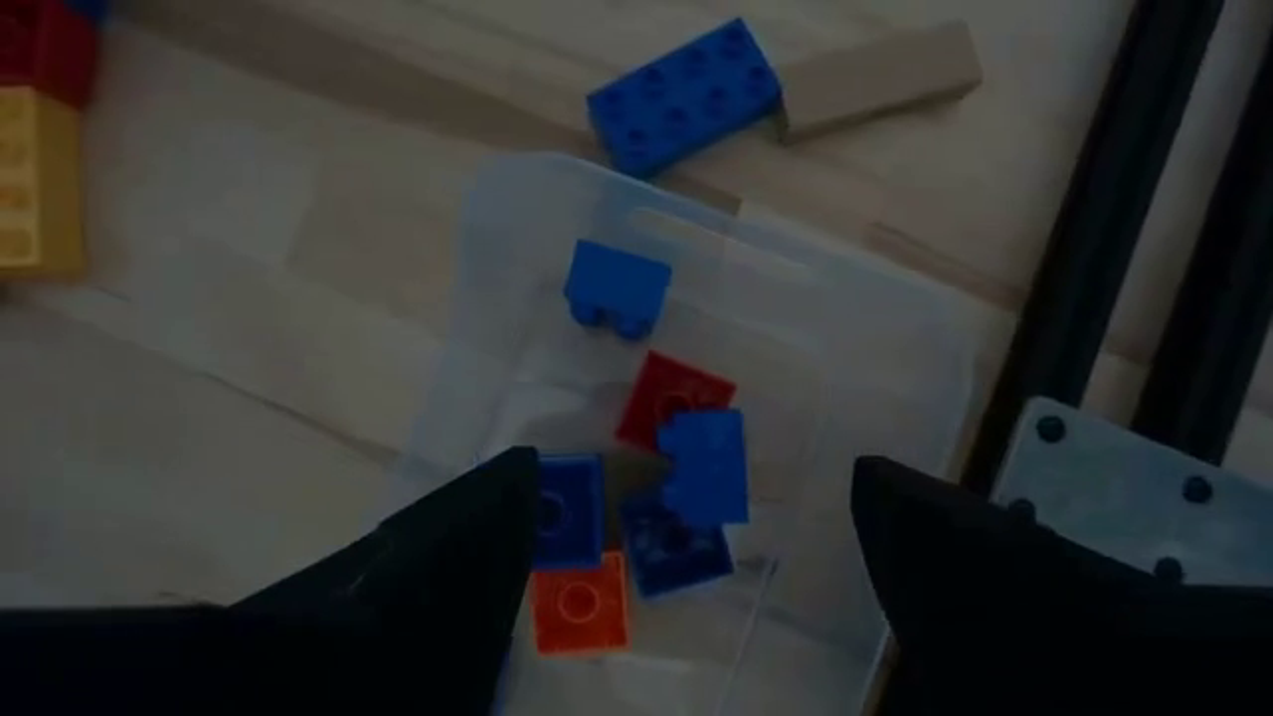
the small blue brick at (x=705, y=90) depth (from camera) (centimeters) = 22.8
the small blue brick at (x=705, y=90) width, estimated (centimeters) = 3.4
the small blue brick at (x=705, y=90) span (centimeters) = 6.6
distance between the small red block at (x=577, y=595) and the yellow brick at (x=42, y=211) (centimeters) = 22.9
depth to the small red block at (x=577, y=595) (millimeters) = 215
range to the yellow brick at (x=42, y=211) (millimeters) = 223
